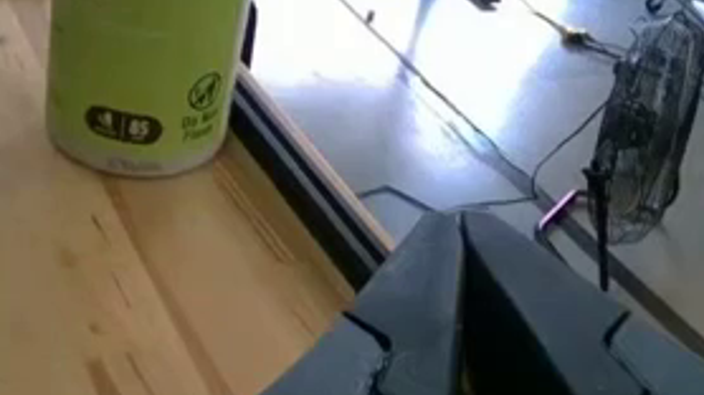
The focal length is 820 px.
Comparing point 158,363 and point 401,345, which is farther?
point 158,363

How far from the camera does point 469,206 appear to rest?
6.610ft

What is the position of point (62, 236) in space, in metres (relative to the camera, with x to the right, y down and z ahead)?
(-0.145, 0.019, 0.423)

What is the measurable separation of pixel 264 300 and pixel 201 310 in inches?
1.26

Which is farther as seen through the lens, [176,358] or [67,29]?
[67,29]

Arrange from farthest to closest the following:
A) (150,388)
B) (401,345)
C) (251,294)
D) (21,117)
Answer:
(21,117) > (251,294) > (150,388) > (401,345)

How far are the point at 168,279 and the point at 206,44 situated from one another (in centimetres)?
12.3

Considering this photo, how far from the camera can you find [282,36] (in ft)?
8.220

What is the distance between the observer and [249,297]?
0.420 metres

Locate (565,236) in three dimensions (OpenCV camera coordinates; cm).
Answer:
(51.7, 9.2, 197.9)

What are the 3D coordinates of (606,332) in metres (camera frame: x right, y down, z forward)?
(0.022, 0.012, 0.071)

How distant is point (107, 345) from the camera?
0.377 meters

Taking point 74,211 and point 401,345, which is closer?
point 401,345

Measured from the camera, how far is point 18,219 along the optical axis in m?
0.426

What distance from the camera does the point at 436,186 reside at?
2.048 meters

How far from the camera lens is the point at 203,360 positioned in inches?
15.04

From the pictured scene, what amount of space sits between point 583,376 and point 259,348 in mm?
342

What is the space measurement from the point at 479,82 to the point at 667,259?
828 millimetres

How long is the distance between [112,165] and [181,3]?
0.352 feet

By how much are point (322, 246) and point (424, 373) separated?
0.398m

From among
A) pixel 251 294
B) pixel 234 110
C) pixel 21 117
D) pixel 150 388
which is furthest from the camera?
pixel 234 110

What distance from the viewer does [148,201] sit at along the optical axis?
0.459 m

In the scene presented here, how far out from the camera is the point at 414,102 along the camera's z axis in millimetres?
2357
